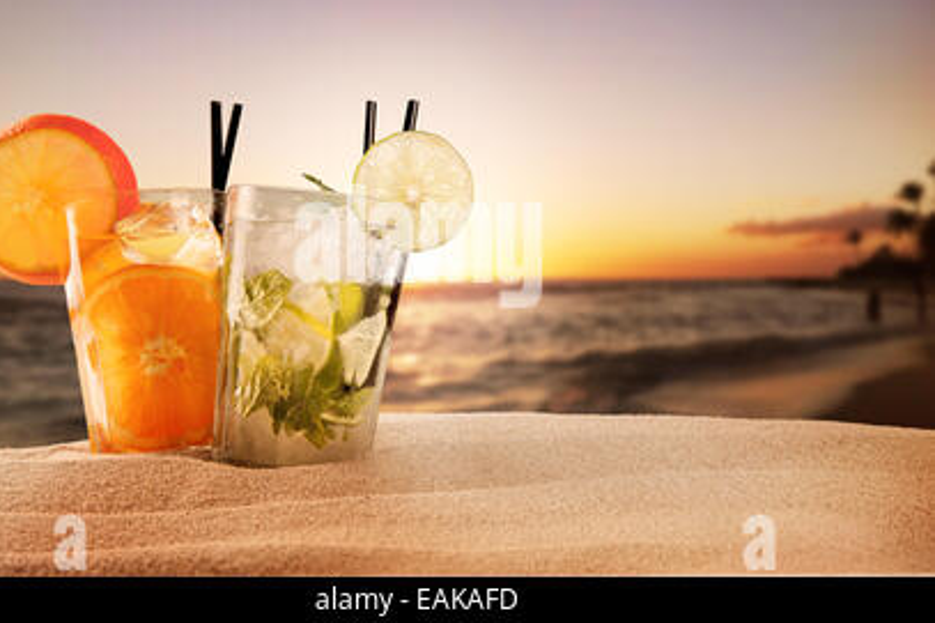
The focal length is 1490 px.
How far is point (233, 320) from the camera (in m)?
0.527
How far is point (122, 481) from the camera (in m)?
0.487
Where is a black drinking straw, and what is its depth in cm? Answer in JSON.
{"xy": [400, 283], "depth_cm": 54.8}
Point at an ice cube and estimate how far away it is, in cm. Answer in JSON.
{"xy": [171, 235], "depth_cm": 55.2}
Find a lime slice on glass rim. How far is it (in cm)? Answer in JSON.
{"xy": [414, 189], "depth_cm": 54.7}
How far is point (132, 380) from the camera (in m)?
0.544
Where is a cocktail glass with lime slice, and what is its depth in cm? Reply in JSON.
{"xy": [325, 300], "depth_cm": 52.1}
